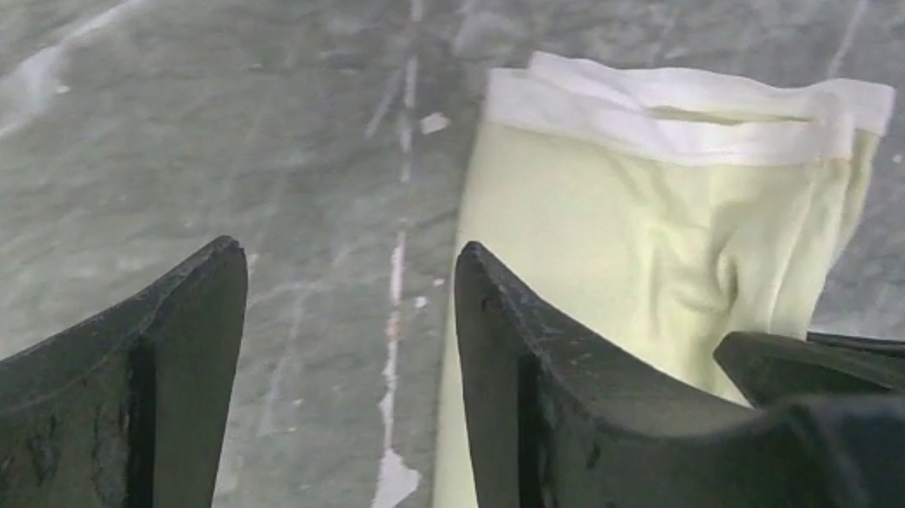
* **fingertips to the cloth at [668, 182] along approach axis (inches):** 3.2
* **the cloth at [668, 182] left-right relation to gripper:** right
